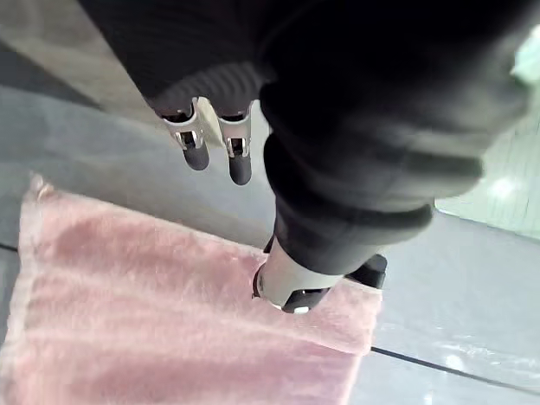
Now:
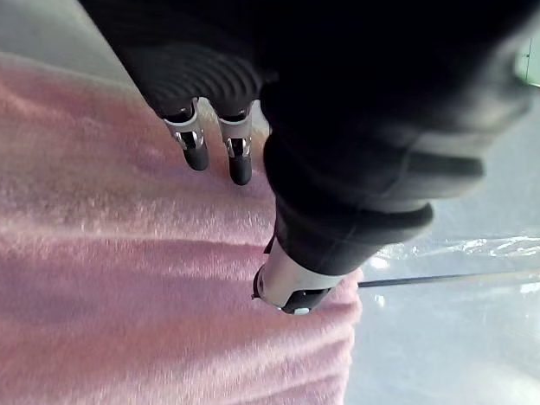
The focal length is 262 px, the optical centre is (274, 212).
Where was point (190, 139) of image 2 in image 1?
on the gripper
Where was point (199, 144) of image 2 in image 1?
on the gripper
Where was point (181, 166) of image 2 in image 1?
hidden
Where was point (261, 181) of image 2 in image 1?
hidden
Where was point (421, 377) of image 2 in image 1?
out of view
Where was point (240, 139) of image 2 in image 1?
on the gripper
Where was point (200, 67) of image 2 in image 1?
on the gripper
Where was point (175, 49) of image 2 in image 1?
on the gripper
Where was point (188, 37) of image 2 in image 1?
on the gripper
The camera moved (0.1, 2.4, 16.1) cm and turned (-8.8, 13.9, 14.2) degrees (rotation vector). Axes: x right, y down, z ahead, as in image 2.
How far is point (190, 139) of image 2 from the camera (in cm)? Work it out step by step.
Same point in image 1: it moves with the camera, so can't triangulate
Depth by eye: about 13.7 cm
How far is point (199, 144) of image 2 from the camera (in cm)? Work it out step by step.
Same point in image 1: it moves with the camera, so can't triangulate
Depth by eye: about 14.2 cm
